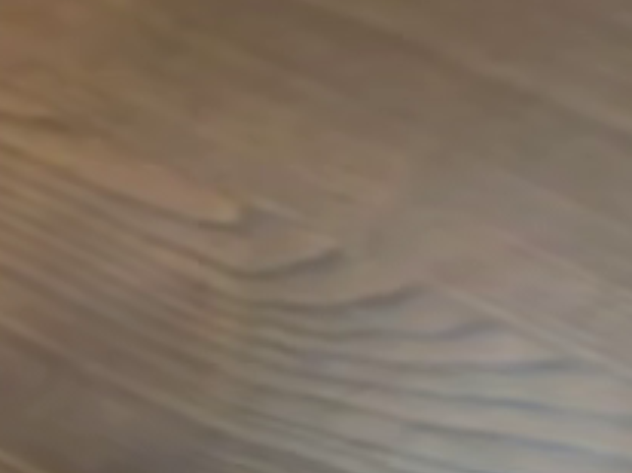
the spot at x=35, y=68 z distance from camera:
38.8 centimetres
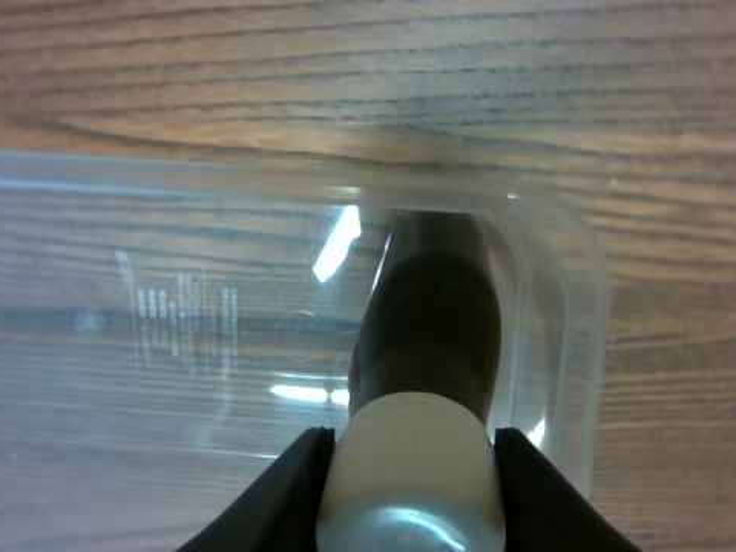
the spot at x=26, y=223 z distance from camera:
19.9 centimetres
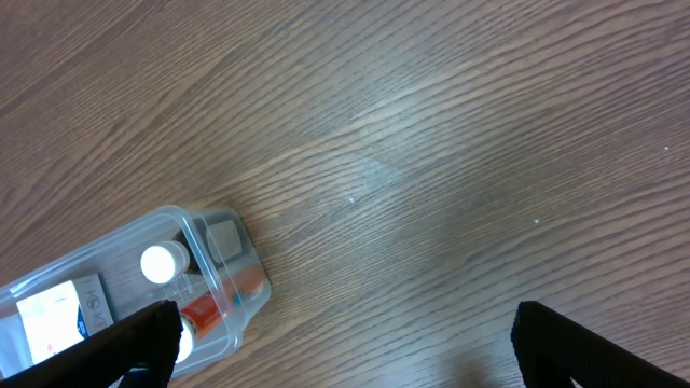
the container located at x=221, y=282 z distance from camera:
28.3 centimetres
